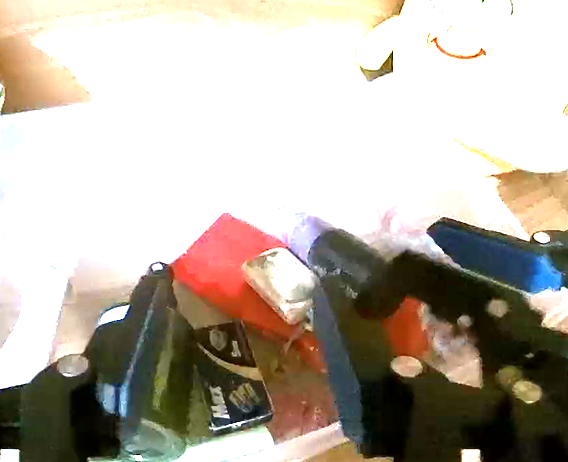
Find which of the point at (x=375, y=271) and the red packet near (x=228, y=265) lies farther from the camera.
The red packet near (x=228, y=265).
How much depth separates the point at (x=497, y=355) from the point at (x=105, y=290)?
Roughly 3.7 inches.
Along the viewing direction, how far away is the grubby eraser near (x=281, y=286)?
Roughly 7.5 inches.
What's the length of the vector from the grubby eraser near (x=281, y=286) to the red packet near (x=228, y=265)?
Roughly 1.4 inches.
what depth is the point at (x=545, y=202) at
Roughly 12.3 inches.
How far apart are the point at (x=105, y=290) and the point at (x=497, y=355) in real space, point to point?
Roughly 7.0 inches.
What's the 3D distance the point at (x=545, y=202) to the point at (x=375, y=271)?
Roughly 9.6 inches.
